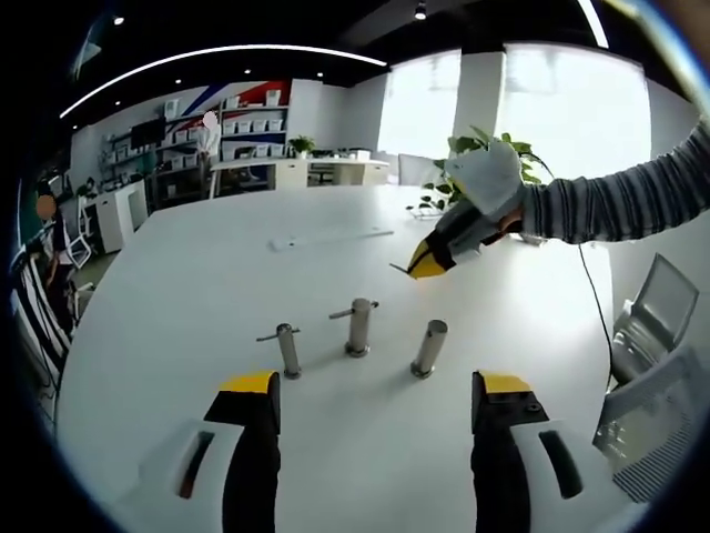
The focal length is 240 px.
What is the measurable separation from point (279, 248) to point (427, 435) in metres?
0.41

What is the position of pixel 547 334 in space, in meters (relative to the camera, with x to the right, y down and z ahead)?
(0.287, 0.103, 0.291)

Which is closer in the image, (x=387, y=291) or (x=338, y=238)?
(x=387, y=291)

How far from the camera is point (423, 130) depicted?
123.72 inches

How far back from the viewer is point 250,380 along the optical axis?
9.0 centimetres

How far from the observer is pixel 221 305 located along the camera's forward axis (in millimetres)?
279

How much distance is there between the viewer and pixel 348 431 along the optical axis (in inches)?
6.58

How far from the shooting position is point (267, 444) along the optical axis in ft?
0.21

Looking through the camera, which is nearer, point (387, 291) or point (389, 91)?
point (387, 291)

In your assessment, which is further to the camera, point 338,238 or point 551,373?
point 338,238

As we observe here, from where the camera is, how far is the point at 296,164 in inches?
102.88

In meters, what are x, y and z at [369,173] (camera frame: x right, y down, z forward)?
(0.004, -1.386, 3.165)

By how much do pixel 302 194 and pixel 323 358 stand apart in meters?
0.79

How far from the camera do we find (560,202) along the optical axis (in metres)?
0.18

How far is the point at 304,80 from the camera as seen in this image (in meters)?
3.91

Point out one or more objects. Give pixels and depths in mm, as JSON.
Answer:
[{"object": "pins", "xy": [358, 327], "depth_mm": 225}]

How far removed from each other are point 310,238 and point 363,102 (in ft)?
16.69

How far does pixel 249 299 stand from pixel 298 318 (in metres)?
0.09
